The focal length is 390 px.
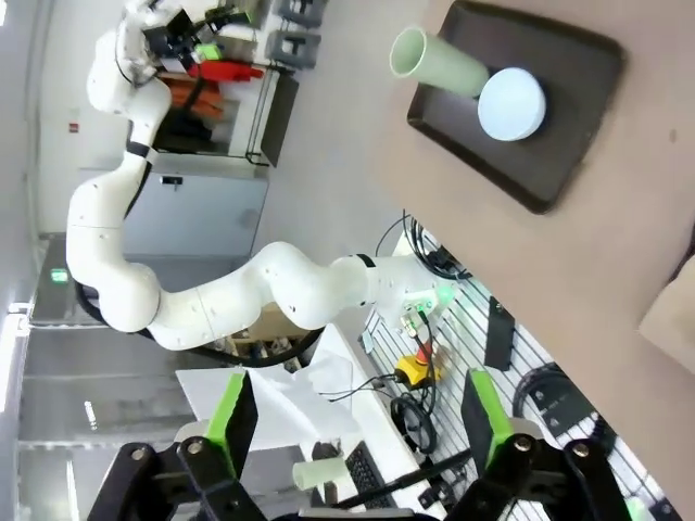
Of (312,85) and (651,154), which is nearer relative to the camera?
(651,154)

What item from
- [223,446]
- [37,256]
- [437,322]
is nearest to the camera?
[223,446]

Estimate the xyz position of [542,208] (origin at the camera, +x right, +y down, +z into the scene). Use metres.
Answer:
(0.273, -0.088, 0.520)

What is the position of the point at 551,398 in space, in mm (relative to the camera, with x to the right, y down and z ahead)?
(371, 242, 649)

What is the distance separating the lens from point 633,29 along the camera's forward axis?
37.0 cm

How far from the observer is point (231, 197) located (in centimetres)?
411.9

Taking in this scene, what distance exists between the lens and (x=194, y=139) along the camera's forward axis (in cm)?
389.0

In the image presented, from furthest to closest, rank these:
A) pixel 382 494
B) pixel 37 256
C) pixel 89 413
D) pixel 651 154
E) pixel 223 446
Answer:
pixel 37 256 → pixel 89 413 → pixel 382 494 → pixel 651 154 → pixel 223 446

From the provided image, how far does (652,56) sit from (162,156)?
438.9cm

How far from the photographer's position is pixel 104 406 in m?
2.504

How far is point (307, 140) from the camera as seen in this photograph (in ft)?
11.372

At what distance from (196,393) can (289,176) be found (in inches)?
118.07

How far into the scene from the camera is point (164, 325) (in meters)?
0.739

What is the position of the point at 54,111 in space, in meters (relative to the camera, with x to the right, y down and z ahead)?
(-3.201, -1.703, 3.119)

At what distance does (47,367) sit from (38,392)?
0.918 feet

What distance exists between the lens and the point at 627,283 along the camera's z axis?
16.74 inches

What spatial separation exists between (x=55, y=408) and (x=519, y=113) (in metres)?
3.279

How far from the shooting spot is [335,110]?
3.049 meters

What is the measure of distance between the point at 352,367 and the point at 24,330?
10.732 ft

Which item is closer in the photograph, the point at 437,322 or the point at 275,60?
the point at 437,322

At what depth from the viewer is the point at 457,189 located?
0.690 meters

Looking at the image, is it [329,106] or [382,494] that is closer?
[382,494]

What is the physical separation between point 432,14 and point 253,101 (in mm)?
3820
